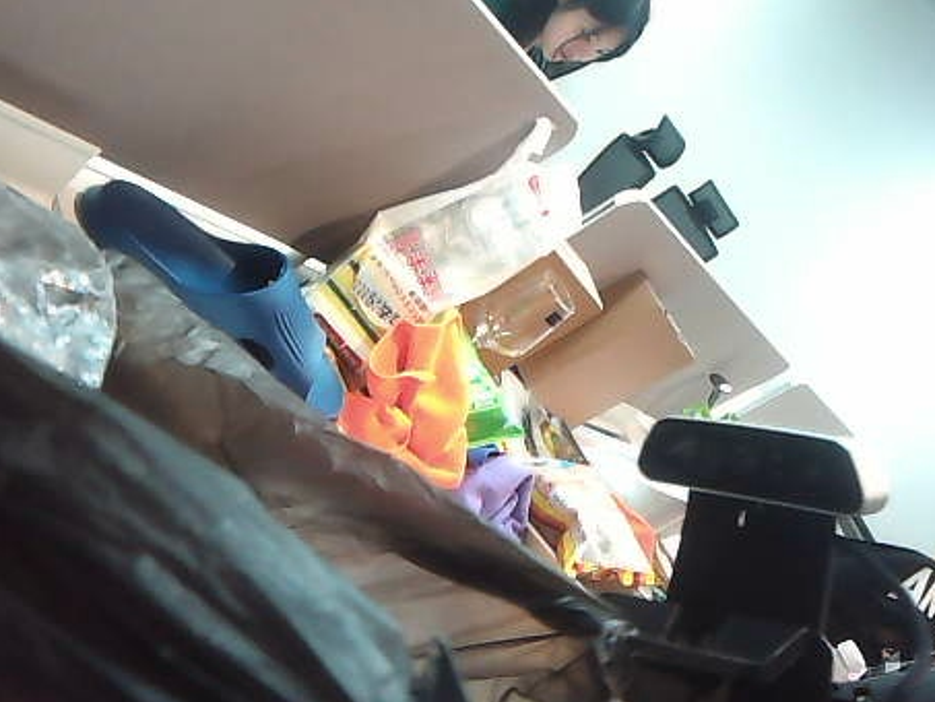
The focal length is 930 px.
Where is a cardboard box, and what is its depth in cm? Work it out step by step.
Pixel: (624, 349)
Edge pixels: (535, 394), (668, 315)
Size in the image = √((668 - 535)² + (394 - 315)²) = 155 px
True size ≈ 23.2 cm
Distance from the camera = focal length × true size / size in the image = 930 × 23.2 / 155 = 139.2 cm
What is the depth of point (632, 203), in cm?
123.8
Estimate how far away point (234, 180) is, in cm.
89.6
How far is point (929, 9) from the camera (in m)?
5.14
